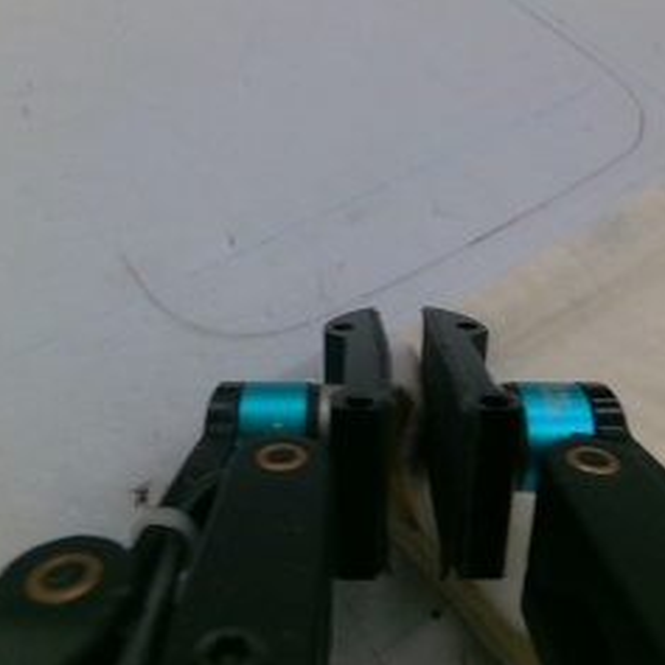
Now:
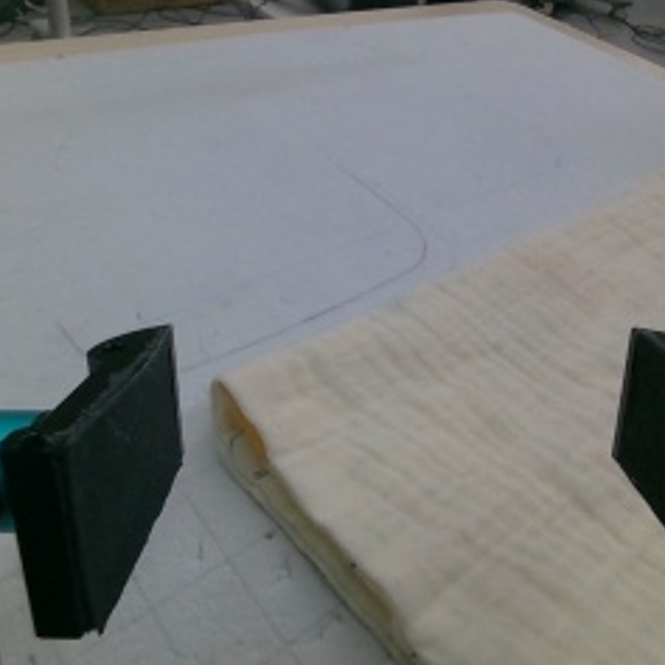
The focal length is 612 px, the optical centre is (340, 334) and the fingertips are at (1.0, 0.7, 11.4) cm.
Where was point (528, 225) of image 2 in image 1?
out of view
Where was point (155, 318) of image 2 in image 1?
[256, 244]
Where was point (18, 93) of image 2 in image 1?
out of view
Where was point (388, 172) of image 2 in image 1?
[578, 2]
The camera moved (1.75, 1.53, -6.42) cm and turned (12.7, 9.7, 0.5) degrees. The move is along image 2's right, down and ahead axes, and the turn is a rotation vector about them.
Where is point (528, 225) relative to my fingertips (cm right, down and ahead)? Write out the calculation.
Same point in image 1: out of view, so can't triangulate
Depth: about 27.4 cm
Right of the camera = (x - centre x) * depth / focal length = (528 - 340) * 27.4 / 612 = 8.4 cm
Down from the camera = (y - centre y) * depth / focal length = (225 - 334) * 27.4 / 612 = -4.9 cm
From the fingertips = (right, down, depth) - fingertips = (8.4, -4.9, 27.4) - (1.0, 0.7, 11.4) = (7.4, -5.6, 16.0) cm
Between the fingers? no
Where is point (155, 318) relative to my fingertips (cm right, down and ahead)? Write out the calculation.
Same point in image 1: (256, 244)
Lens distortion: small
With the camera's turn undone = (256, 244) rotated by (-12.7, -9.7, -0.5) degrees = (147, 381)
Disparity in y = 381 - 318 = 63 px
Pixels from centre = 381 - 334 = 47 px
Depth = (focal length * move down - pixels from centre * move ahead) / disparity = (612 * 1.53 - 47 * (-6.42)) / 63 = (936.36 - (-301.74)) / 63 = 1238.1 / 63 = 19.7 cm
Right of the camera = (x - centre x) * depth / focal length = (155 - 340) * 19.7 / 612 = -6.0 cm
Down from the camera = (y - centre y) * depth / focal length = (318 - 334) * 19.7 / 612 = -0.5 cm
From the fingertips = (right, down, depth) - fingertips = (-6.0, -0.5, 19.7) - (1.0, 0.7, 11.4) = (-7.0, -1.2, 8.3) cm
Between the fingers? no
